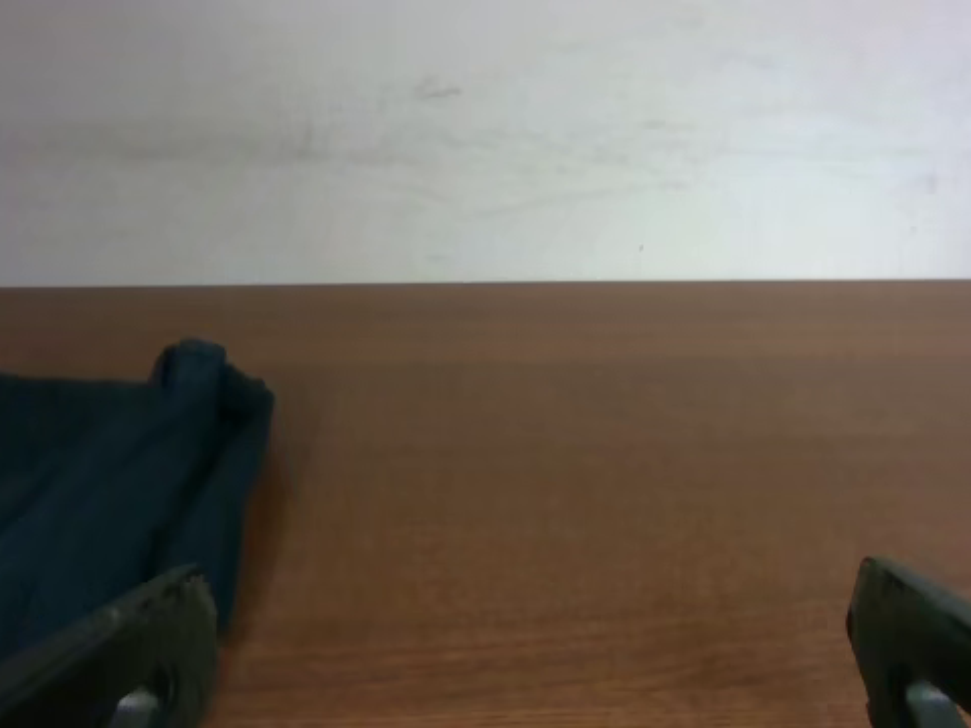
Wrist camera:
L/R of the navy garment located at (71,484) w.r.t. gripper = left
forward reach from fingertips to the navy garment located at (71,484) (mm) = 159
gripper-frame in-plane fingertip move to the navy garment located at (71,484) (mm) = left by 202 / down by 98
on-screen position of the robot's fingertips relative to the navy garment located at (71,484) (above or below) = below
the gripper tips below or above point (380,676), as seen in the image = above
